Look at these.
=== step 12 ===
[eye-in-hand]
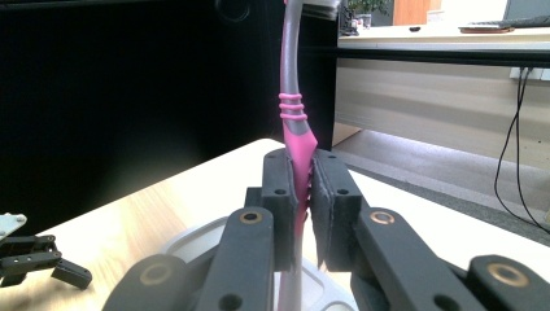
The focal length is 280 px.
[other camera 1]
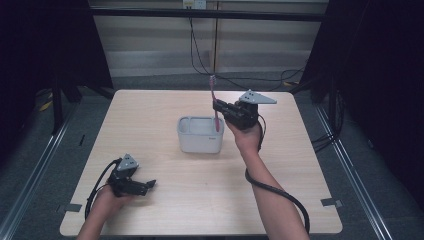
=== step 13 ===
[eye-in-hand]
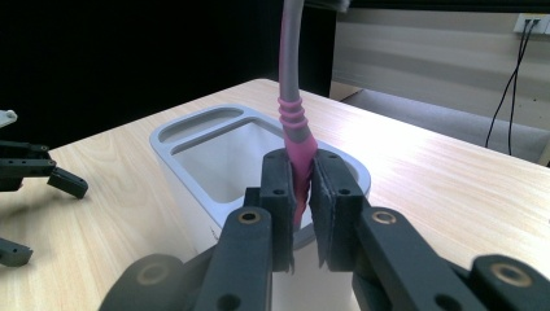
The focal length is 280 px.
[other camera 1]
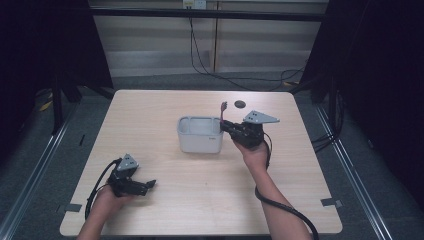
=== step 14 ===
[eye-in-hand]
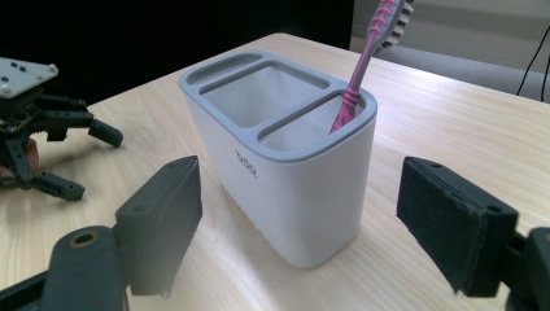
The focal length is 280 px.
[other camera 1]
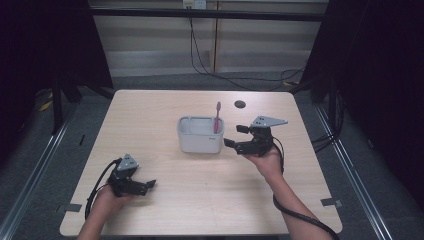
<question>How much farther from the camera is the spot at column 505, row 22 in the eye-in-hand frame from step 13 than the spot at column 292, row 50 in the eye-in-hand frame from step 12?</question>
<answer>929 mm</answer>
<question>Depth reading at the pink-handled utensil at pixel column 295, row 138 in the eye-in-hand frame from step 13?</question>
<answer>96 mm</answer>
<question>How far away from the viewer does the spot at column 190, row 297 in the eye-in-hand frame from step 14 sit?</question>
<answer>200 mm</answer>
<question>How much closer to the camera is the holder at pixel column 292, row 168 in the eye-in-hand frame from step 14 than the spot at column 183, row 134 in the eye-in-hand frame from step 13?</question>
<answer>83 mm</answer>
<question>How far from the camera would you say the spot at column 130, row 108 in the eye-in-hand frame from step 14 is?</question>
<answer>448 mm</answer>
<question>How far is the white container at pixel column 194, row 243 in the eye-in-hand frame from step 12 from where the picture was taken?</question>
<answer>217 mm</answer>
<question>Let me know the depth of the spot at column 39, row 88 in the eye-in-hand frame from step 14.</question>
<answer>281 mm</answer>
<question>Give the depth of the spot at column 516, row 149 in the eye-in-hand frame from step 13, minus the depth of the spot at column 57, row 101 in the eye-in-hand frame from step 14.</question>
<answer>1012 mm</answer>
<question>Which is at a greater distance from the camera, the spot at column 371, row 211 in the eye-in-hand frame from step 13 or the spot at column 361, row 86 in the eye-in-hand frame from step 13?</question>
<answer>the spot at column 361, row 86 in the eye-in-hand frame from step 13</answer>
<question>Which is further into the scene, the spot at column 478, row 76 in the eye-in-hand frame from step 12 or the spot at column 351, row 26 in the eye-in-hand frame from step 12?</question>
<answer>the spot at column 351, row 26 in the eye-in-hand frame from step 12</answer>
